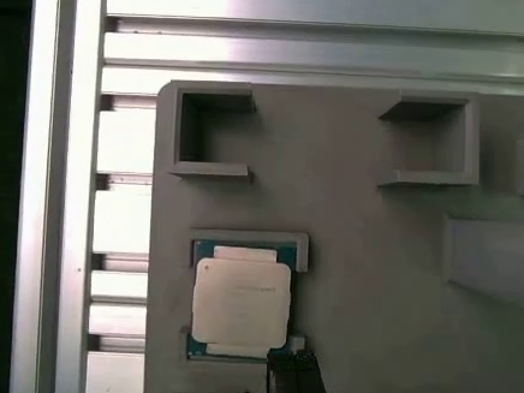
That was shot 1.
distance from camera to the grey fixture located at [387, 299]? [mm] 231 millimeters.
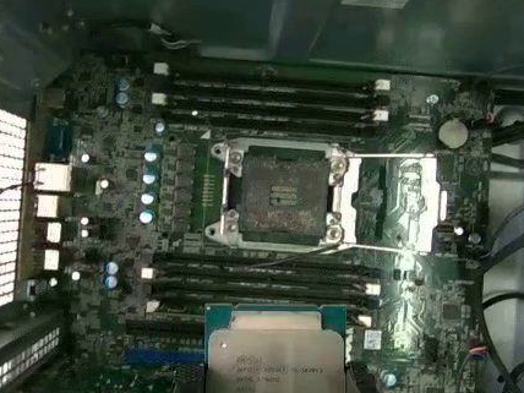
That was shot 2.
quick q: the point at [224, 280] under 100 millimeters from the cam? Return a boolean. False
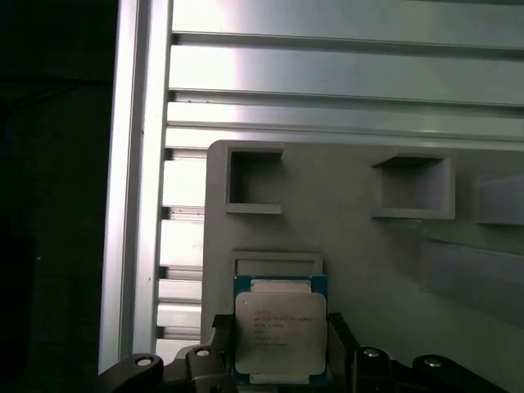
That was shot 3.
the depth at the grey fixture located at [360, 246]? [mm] 212 millimeters.
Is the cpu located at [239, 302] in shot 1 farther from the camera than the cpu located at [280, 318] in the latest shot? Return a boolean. True
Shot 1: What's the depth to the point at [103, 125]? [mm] 240 millimeters.
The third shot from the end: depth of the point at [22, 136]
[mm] 1075 millimeters.
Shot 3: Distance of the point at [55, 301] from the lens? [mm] 1035 millimeters.
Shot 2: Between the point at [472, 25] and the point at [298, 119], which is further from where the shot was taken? The point at [298, 119].
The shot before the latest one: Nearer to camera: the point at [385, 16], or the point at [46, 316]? The point at [385, 16].
